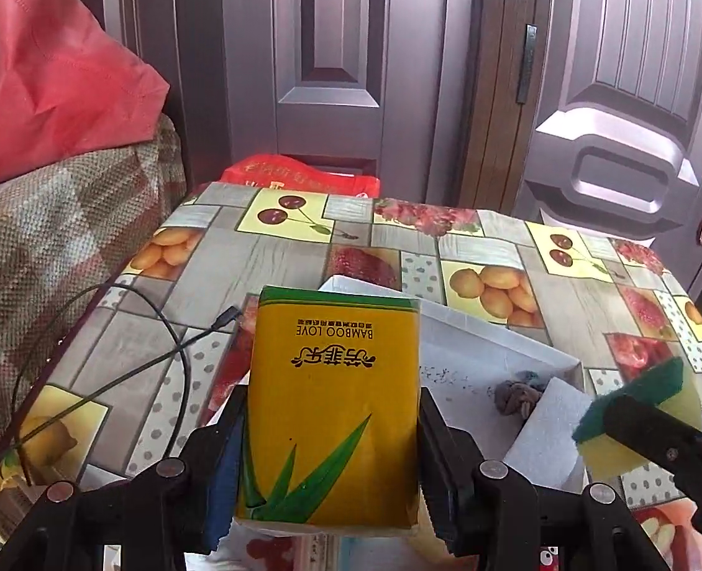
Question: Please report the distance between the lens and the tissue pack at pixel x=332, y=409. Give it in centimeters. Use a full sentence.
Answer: The camera sees the tissue pack at pixel x=332, y=409 at a depth of 9.6 centimeters.

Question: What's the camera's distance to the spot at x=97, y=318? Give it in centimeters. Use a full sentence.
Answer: The z-distance from the camera to the spot at x=97, y=318 is 33.0 centimeters.

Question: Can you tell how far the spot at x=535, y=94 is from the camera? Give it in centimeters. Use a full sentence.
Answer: The spot at x=535, y=94 is at a depth of 53.7 centimeters.

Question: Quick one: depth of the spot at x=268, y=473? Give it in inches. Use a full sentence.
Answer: The range from the camera to the spot at x=268, y=473 is 3.5 inches.

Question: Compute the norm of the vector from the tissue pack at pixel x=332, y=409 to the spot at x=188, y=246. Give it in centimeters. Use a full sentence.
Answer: The actual distance between the tissue pack at pixel x=332, y=409 and the spot at x=188, y=246 is close to 39.3 centimeters.

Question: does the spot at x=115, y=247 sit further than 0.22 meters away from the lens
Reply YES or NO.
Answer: YES

